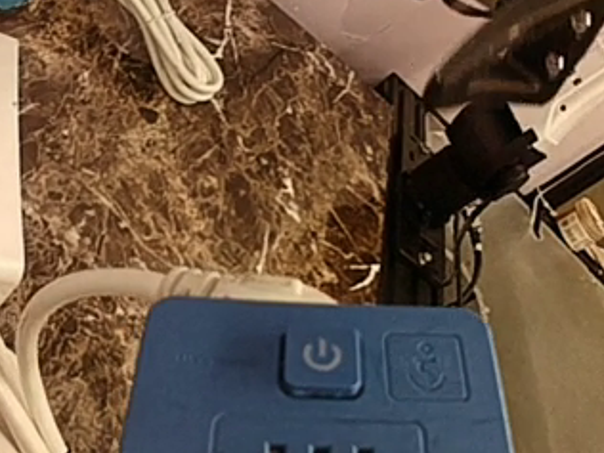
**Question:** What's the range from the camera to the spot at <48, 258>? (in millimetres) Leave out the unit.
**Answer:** 352

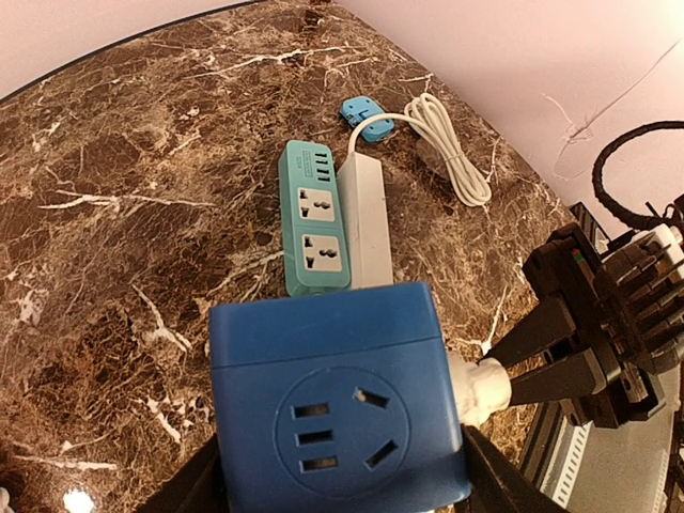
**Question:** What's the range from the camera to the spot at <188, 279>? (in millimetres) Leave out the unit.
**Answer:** 290

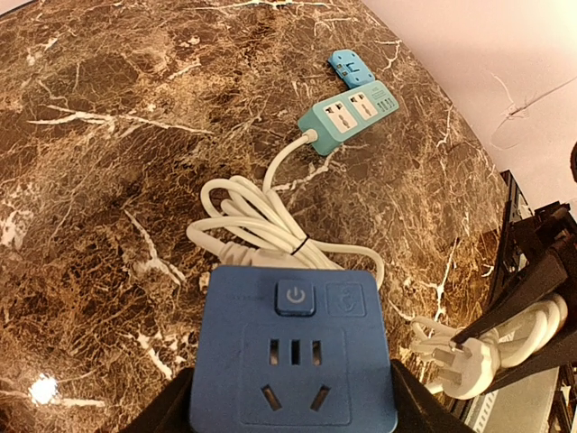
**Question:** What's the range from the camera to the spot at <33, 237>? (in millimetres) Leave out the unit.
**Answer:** 176

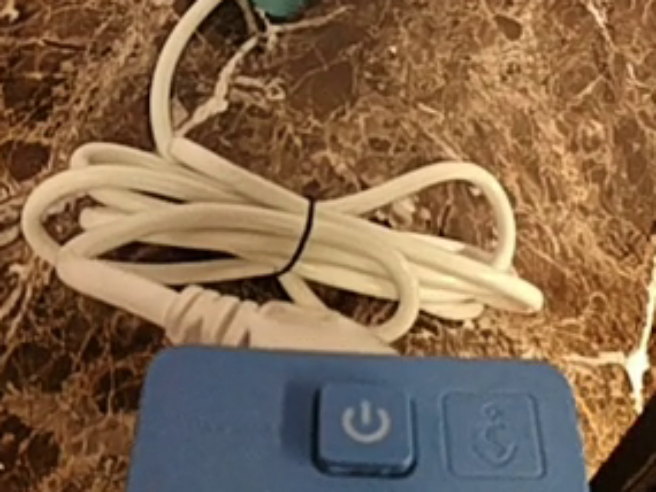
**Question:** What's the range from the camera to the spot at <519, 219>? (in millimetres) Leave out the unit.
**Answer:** 337

